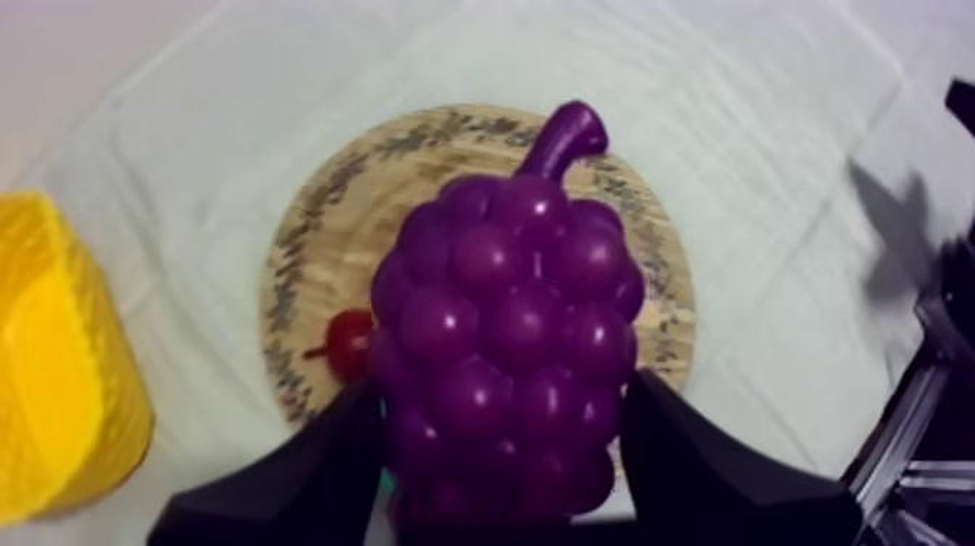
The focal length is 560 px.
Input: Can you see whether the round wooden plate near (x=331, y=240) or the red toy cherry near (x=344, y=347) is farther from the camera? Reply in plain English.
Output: The round wooden plate is the farther one.
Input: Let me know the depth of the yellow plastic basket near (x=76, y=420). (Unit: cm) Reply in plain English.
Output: Looks like 36.9 cm.
